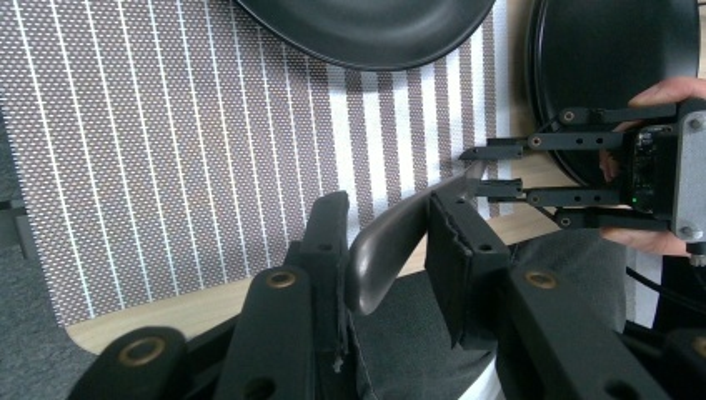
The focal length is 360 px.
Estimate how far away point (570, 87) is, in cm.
28.9
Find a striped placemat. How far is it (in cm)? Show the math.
Position in the image: (187, 129)
Edges: (17, 162), (455, 162)
Span in the image = 455 - 17 = 438 px
True span ≈ 24.9 cm
Distance = focal length × true span / span in the image = 360 × 24.9 / 438 = 20.5 cm
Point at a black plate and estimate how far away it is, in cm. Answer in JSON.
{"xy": [373, 35], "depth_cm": 21.1}
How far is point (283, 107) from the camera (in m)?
0.209
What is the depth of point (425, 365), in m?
0.366
